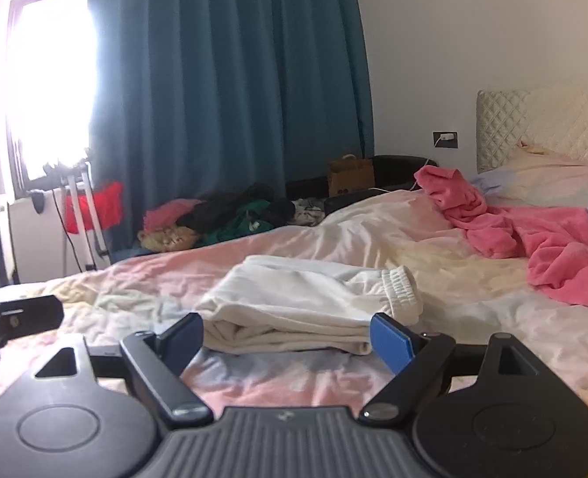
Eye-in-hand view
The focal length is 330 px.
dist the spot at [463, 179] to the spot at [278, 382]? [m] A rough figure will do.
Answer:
Roughly 0.9 m.
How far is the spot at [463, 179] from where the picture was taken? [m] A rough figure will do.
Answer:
Roughly 1.0 m.
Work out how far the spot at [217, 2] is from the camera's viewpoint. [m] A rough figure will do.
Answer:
Roughly 1.6 m.
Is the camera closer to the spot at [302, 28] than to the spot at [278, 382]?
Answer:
Nope.
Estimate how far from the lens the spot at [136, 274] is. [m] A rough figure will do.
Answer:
Roughly 0.7 m.
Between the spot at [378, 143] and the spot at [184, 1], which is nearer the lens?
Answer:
The spot at [184, 1].
